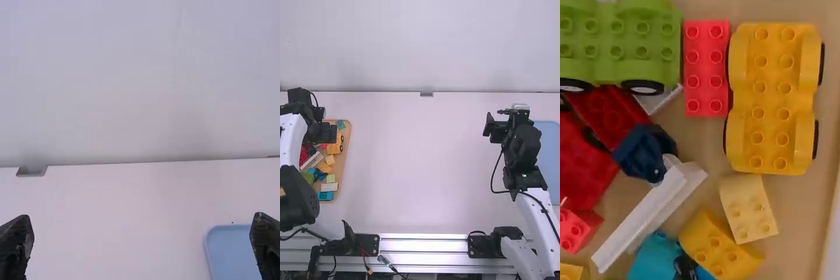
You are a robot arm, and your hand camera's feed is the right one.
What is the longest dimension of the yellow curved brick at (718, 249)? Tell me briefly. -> 63 millimeters.
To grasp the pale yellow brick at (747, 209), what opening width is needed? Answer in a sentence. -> It's about 33 millimeters across.
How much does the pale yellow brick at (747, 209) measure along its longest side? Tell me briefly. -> Roughly 47 millimeters.
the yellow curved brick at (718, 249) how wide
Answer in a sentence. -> I'd put it at 33 millimeters.
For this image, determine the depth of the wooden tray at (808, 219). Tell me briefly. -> Depth: 253 millimeters.
